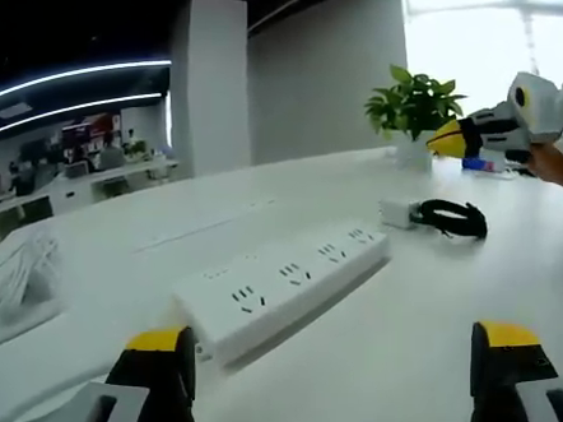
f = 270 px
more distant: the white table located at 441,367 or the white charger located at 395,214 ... white charger
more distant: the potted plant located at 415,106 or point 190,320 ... potted plant located at 415,106
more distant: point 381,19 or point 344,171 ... point 381,19
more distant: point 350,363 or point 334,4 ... point 334,4
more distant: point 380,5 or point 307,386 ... point 380,5
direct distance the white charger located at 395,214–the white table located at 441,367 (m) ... 0.240
